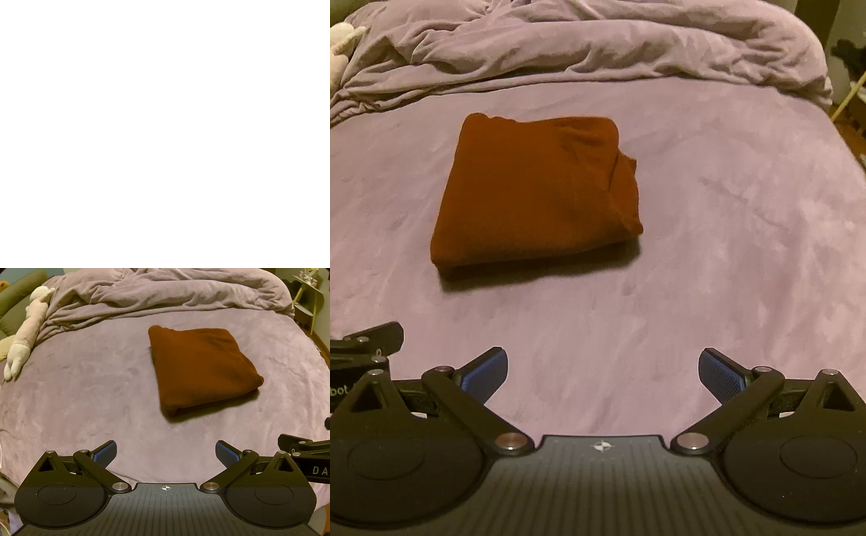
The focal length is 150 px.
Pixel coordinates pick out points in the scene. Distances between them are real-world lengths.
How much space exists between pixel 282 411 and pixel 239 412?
0.120 meters

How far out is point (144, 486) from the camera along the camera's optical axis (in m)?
0.062

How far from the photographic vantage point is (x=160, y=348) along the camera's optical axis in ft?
1.148

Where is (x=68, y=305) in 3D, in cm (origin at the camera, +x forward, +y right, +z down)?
(55.9, -50.6, -51.1)

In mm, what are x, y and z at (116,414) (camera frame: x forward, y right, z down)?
(334, -108, 23)

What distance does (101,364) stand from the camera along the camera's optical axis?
1.418ft

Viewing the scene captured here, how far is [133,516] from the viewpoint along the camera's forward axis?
0.145ft

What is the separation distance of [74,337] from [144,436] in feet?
1.898

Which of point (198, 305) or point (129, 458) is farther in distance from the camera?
point (198, 305)

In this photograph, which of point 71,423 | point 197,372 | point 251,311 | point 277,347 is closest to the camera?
point 197,372

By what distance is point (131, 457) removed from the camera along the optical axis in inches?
11.03

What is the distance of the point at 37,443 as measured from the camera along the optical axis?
30.5cm

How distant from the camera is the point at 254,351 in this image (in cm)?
39.7

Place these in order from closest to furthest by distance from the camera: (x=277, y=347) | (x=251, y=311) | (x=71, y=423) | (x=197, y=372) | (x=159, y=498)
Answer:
(x=159, y=498), (x=197, y=372), (x=71, y=423), (x=277, y=347), (x=251, y=311)

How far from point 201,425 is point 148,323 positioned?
439mm

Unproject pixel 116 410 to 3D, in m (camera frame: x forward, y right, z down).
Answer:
(0.339, -0.111, 0.015)

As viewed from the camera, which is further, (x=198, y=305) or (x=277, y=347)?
(x=198, y=305)

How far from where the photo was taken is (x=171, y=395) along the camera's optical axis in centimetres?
28.6

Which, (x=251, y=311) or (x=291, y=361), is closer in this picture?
(x=291, y=361)

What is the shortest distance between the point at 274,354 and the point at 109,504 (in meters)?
0.540

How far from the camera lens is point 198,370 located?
30.4cm

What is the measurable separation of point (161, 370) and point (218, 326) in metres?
0.320

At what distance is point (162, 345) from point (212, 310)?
383 mm
